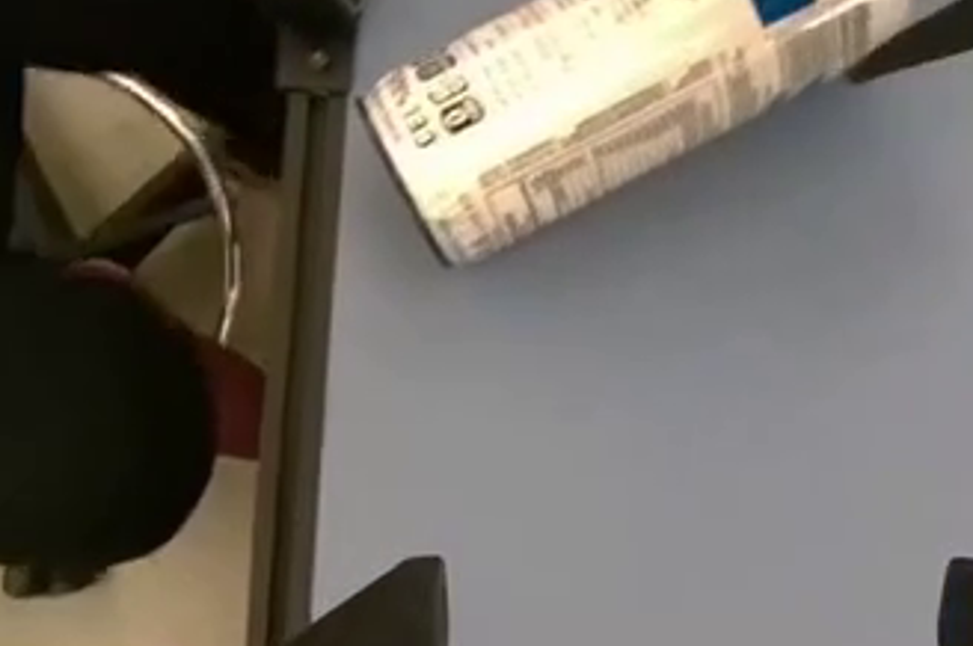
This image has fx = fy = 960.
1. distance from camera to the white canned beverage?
Around 24 centimeters
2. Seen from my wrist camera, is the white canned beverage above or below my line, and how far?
Up by 6 centimeters
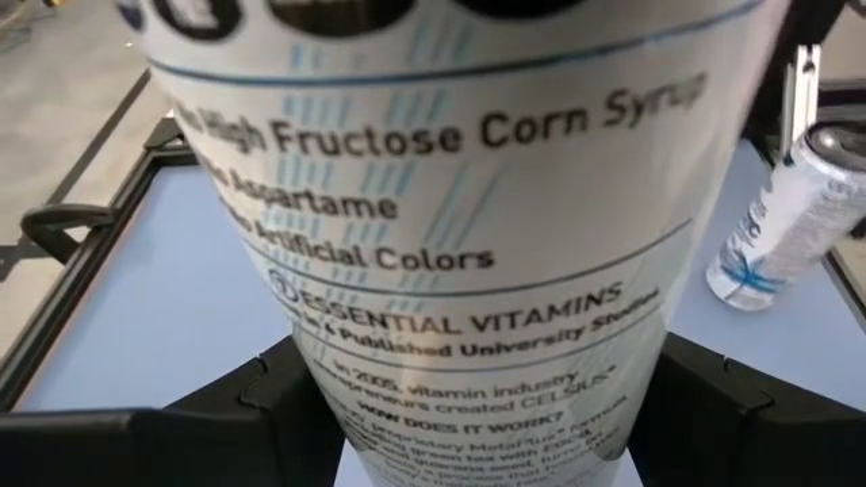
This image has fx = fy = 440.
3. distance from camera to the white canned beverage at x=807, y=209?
Around 30 centimeters
